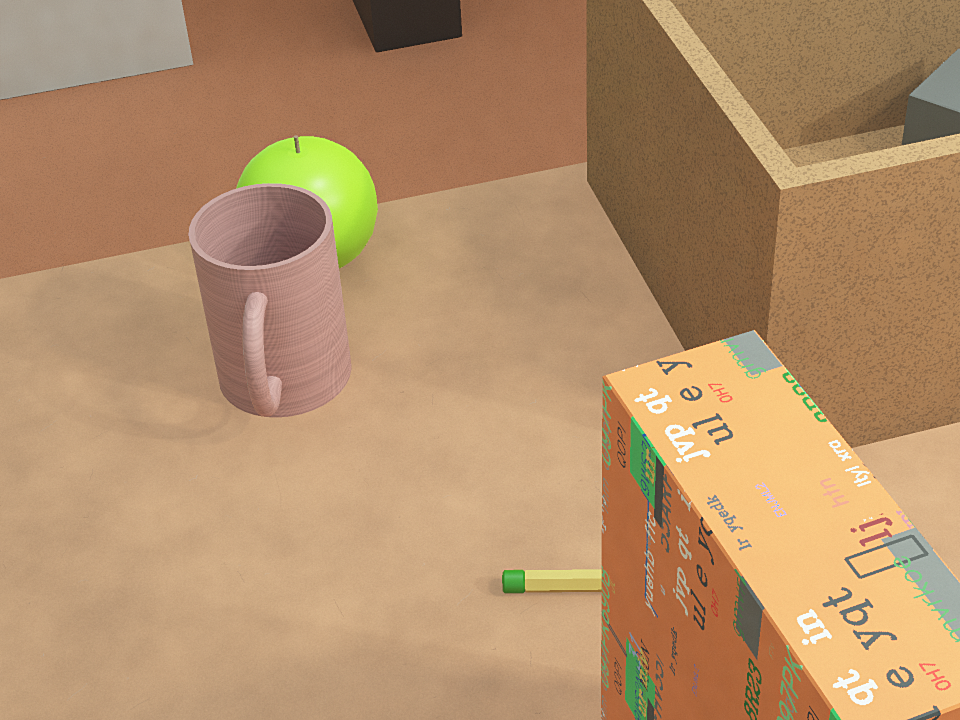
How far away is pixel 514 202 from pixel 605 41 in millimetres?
127

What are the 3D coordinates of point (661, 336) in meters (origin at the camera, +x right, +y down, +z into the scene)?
(0.098, -0.013, 0.885)

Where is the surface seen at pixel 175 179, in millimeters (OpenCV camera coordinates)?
(-475, -281, 2551)

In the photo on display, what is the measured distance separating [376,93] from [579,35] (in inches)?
14.89

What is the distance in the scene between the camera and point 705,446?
1.718ft

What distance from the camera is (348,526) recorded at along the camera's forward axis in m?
0.79

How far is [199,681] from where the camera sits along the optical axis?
72.5cm

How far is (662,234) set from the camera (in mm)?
869

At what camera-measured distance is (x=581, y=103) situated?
2.66 meters

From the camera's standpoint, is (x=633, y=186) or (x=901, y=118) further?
(x=901, y=118)

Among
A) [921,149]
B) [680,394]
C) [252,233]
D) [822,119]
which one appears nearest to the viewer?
[680,394]

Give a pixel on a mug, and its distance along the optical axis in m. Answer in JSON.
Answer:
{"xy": [272, 298], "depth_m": 0.798}

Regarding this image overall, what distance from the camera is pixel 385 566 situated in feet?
2.53

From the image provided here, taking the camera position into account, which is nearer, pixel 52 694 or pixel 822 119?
pixel 52 694

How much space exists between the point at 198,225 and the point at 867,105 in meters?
0.43

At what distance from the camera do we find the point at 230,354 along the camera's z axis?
830 mm

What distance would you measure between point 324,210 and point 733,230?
205mm

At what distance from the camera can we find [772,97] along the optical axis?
3.205ft
